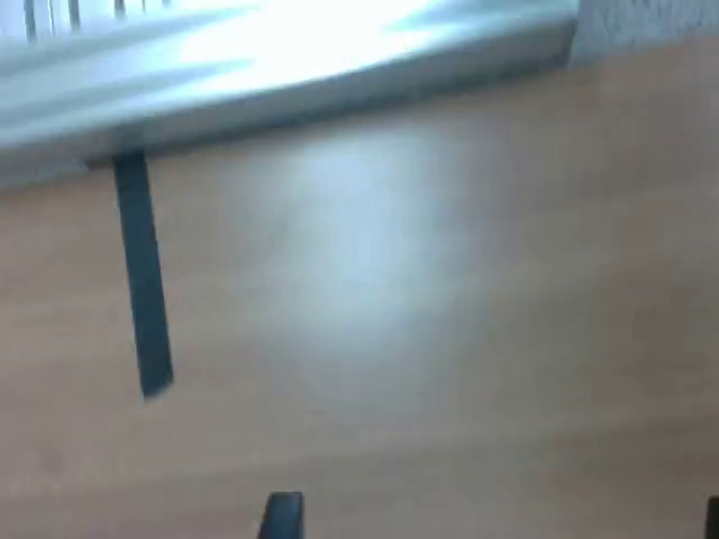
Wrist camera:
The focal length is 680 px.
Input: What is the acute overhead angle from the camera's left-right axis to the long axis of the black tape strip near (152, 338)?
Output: 81 degrees
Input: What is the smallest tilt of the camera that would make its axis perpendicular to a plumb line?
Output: 78 degrees
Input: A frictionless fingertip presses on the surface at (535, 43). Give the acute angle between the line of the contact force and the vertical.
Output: 84 degrees
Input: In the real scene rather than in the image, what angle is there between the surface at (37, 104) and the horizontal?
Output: 6 degrees
